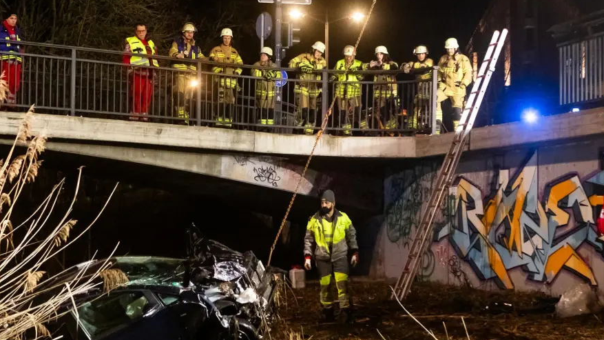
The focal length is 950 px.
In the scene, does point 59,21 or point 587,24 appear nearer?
point 587,24

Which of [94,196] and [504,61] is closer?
[94,196]

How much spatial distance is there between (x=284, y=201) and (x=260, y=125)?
90.2 inches

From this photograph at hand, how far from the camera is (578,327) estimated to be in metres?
11.3

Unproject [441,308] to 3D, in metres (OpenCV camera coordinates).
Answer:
(1.93, 1.92, 13.46)

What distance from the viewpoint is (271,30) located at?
58.4 feet

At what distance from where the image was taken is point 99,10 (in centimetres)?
2442

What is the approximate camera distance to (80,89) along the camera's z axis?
609 inches

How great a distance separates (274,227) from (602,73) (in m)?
12.2

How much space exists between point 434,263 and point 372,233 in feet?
7.50

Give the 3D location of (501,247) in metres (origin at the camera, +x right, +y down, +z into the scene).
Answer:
(2.99, 1.16, 14.54)

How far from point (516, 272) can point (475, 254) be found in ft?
3.71

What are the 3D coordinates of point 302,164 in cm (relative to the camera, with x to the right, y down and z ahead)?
(0, -10, 1744)

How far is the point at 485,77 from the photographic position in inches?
584

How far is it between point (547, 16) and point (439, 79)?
57.5 ft

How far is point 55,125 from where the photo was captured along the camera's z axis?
14938 millimetres

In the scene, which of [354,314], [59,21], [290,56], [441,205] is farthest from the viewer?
[290,56]

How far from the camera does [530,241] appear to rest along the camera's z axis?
544 inches

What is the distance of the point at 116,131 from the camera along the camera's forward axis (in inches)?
606

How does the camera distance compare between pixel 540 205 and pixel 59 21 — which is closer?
pixel 540 205

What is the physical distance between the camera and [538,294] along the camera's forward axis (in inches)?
535

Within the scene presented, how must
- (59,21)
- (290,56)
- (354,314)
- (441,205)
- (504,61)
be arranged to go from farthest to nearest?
(290,56) > (504,61) > (59,21) > (441,205) > (354,314)

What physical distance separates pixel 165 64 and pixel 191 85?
2.39 metres
